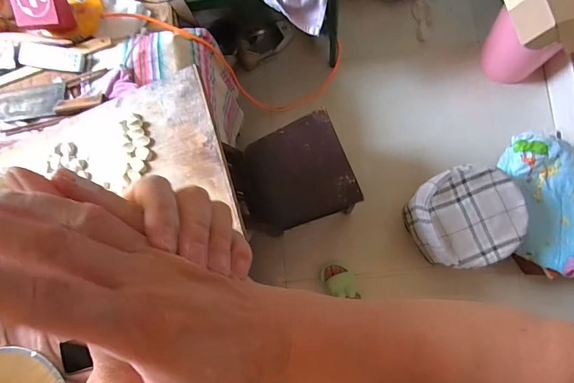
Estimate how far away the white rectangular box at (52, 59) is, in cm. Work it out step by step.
Endpoints: (17, 54), (86, 62)
Real size ≈ 16.9 cm
Size in pixels = √((86 - 17)² + (62 - 54)²) = 69 px
Focal length ≈ 350 px
Depth = focal length × real size / size in pixels = 350 × 16.9 / 69 = 85.7 cm
